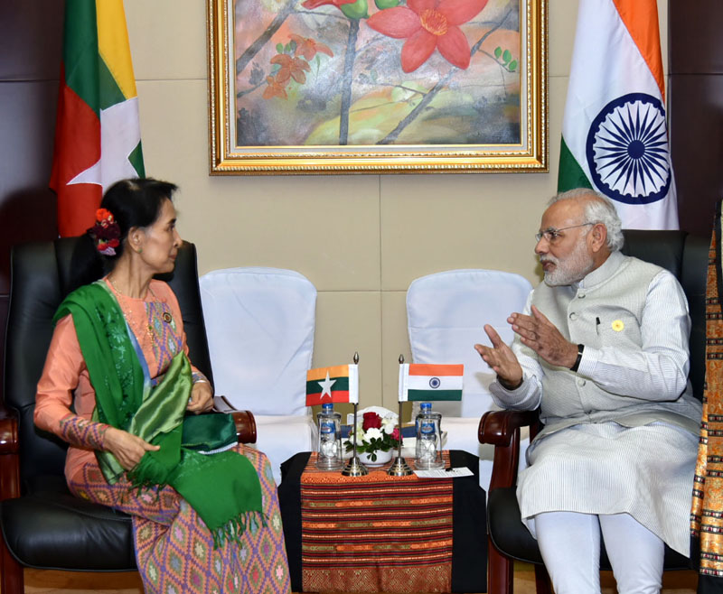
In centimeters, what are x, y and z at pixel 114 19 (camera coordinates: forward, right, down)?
(385, -108, -121)

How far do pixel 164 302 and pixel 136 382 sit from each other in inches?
15.1

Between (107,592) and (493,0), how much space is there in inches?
118

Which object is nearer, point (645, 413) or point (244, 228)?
point (645, 413)

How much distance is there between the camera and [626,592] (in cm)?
221

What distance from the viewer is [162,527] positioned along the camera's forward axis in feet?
7.82

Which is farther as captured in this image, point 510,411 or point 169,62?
point 169,62

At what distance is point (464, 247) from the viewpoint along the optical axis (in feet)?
13.6

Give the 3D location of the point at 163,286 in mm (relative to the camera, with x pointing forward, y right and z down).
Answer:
(2898, -650, -34)

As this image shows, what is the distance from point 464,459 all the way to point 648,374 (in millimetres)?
740

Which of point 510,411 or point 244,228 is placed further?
point 244,228

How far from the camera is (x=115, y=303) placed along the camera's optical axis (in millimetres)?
2598

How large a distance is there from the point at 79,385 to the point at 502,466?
1.28 meters

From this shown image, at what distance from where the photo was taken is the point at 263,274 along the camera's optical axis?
402 centimetres

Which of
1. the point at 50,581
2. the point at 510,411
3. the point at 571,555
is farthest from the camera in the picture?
the point at 50,581

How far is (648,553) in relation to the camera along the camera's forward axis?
2.22 meters

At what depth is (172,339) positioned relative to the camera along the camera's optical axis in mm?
2740

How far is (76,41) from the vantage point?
3.74 meters

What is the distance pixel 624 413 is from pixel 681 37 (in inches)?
85.9

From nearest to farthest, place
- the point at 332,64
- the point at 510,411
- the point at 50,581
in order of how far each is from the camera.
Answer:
the point at 510,411, the point at 50,581, the point at 332,64

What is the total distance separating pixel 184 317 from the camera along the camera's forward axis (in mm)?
3027

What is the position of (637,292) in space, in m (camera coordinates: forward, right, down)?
(2.67, 0.83, -0.02)

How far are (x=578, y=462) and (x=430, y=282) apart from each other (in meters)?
1.78
